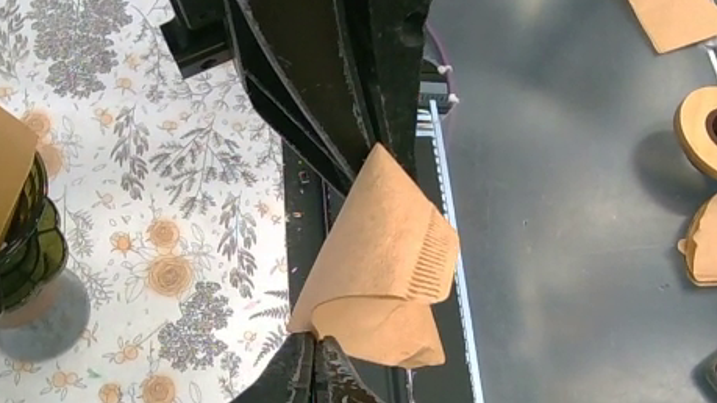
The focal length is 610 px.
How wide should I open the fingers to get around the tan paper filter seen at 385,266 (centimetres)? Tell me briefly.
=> Roughly 3.5 centimetres.
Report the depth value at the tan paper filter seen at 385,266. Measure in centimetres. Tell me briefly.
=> Close to 14.8 centimetres.
